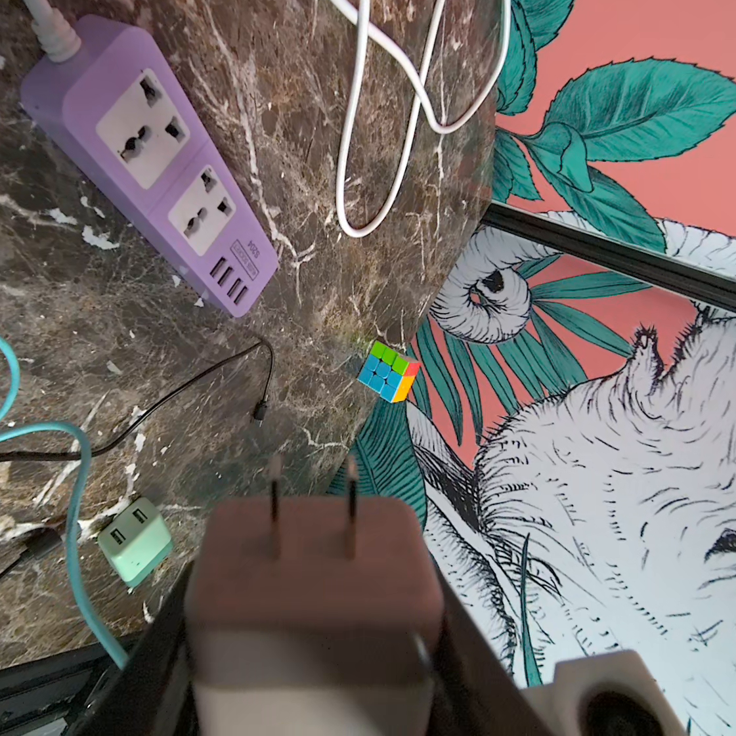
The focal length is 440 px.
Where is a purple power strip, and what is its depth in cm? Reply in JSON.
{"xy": [106, 102], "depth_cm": 17.0}
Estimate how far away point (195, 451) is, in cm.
36.6
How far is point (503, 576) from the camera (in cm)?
64.0
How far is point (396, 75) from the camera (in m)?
0.377
